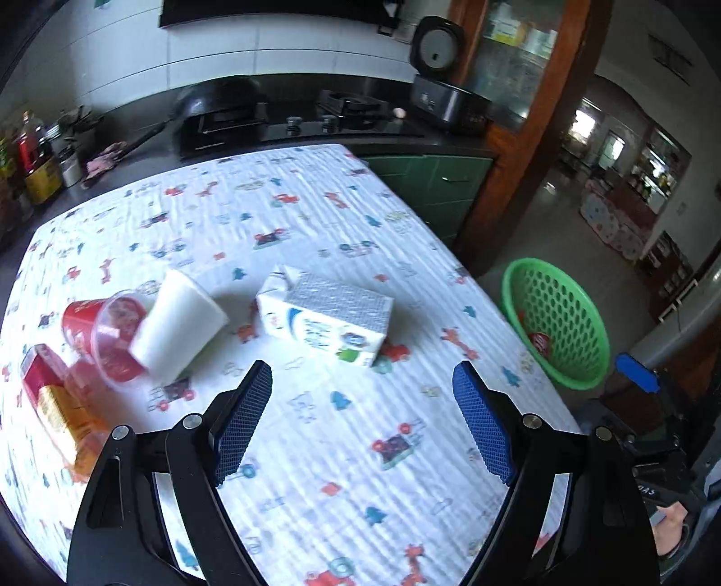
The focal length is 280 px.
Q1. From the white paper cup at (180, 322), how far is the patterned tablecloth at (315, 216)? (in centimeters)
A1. 25.6 cm

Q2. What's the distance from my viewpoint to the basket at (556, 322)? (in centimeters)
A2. 51.1 cm

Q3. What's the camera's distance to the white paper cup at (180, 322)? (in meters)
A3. 0.195 m

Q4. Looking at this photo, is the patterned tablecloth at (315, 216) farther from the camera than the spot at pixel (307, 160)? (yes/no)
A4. No

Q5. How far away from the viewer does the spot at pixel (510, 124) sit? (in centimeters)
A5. 91.8 cm

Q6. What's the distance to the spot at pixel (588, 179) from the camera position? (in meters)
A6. 3.879 m

